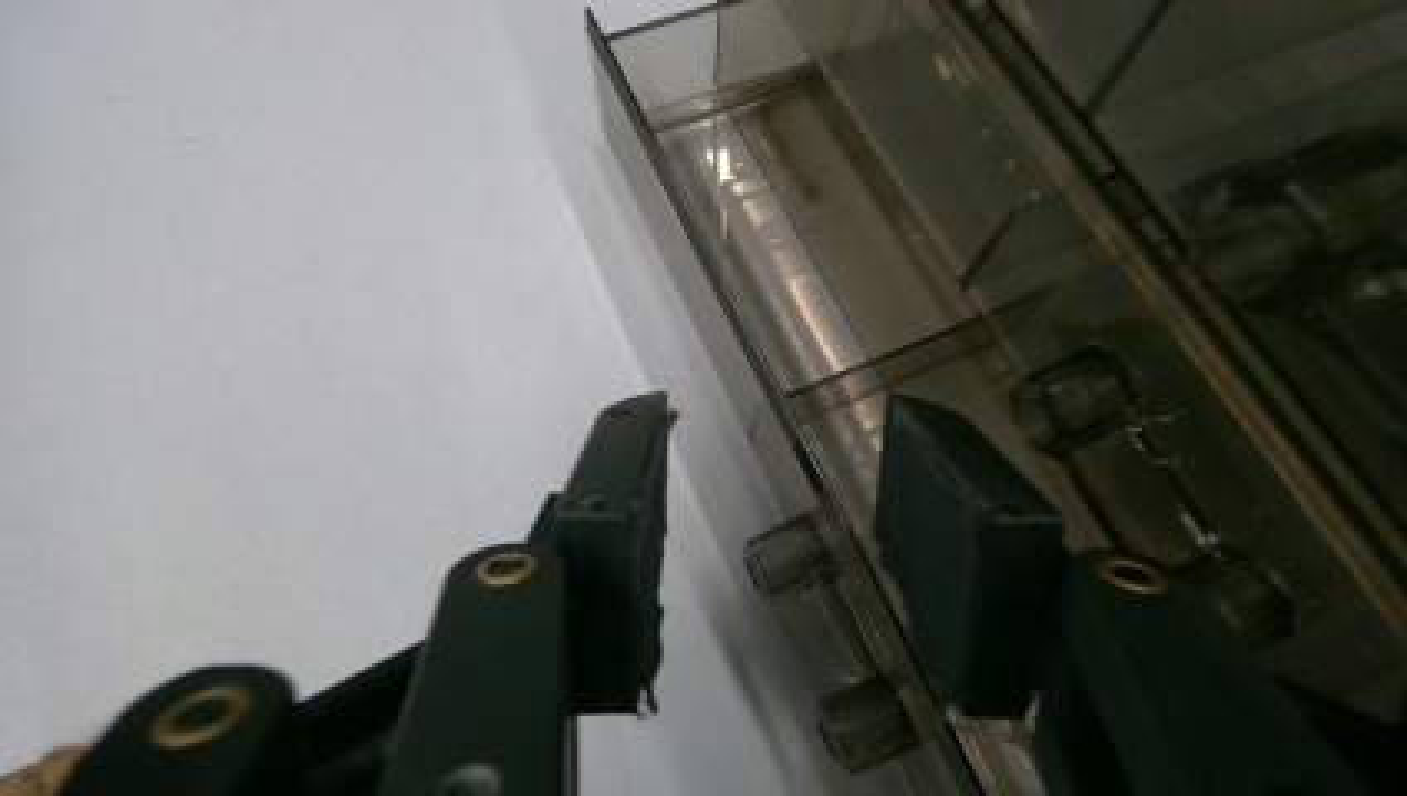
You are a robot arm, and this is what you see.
the small knob at (784, 555) aperture needed (meters):
0.011
depth at the small knob at (784, 555) (meters):
0.105
